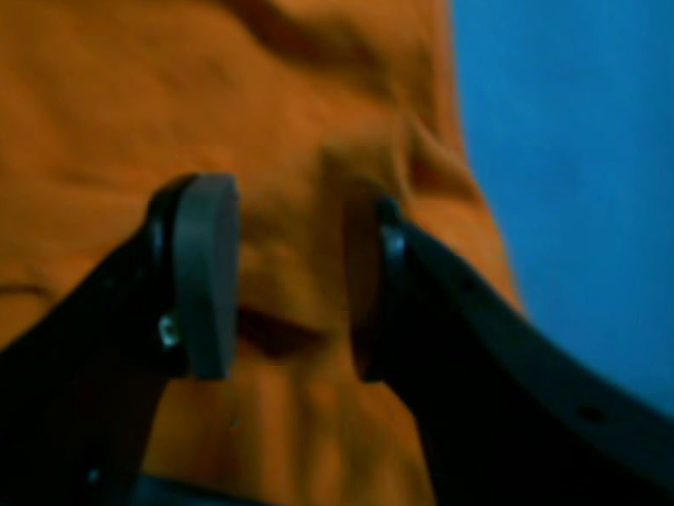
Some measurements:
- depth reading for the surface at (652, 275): 7 in
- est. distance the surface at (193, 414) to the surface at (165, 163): 4 in
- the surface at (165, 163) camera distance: 7 in
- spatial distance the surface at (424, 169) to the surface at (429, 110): 1 in
